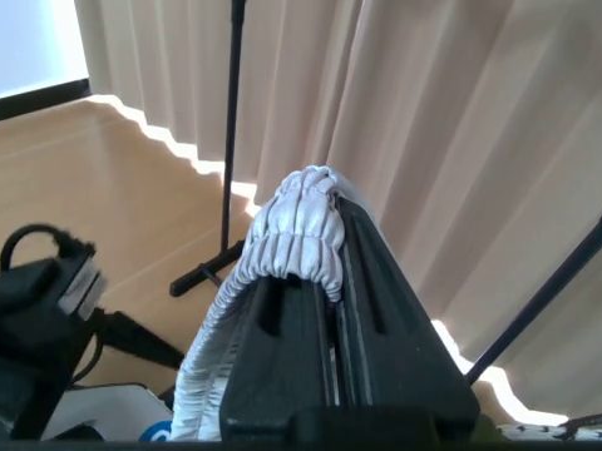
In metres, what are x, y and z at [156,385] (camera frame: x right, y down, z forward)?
(-0.344, 0.381, 0.958)

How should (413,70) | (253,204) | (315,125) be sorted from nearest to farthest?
(413,70)
(315,125)
(253,204)

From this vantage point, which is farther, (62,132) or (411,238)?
(62,132)

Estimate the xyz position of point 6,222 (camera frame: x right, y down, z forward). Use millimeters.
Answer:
(-925, -10, 1254)

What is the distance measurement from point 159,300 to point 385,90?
2.637 feet

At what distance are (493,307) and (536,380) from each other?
0.254m

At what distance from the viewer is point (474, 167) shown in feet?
2.959

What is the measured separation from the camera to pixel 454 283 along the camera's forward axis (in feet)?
3.689

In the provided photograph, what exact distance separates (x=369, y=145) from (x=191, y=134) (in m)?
0.744

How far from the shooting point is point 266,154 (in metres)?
1.291

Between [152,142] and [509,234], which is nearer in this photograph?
[509,234]

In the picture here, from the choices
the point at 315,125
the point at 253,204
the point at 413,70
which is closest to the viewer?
the point at 413,70

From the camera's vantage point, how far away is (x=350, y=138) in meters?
1.064

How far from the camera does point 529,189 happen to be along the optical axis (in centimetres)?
85.0

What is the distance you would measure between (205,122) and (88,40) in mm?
622

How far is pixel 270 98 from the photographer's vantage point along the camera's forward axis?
1.155 metres

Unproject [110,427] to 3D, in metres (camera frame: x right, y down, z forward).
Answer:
(-0.334, 0.356, 0.703)

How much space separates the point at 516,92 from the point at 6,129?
1.744m

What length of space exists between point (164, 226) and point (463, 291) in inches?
36.25

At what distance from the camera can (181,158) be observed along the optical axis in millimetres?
1540

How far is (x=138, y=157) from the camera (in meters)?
1.519

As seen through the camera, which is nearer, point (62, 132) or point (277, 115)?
point (277, 115)

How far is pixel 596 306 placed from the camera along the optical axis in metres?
0.911
